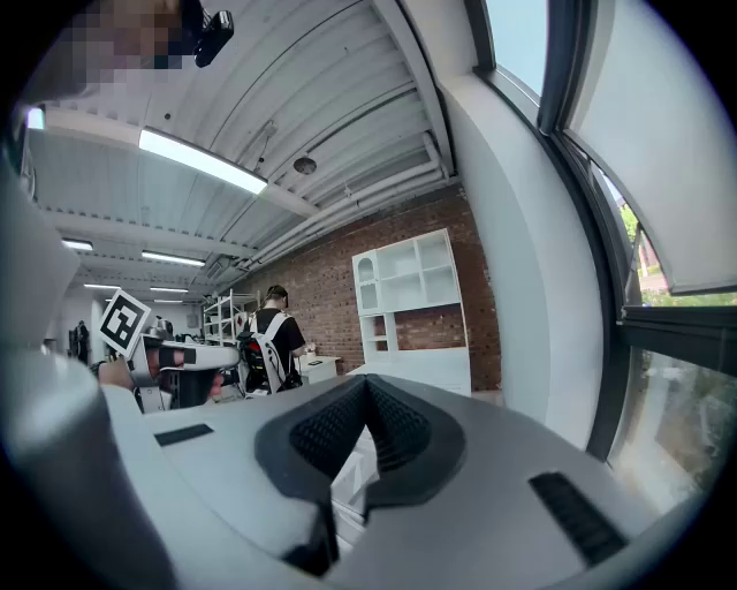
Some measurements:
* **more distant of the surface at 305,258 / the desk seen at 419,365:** surface at 305,258
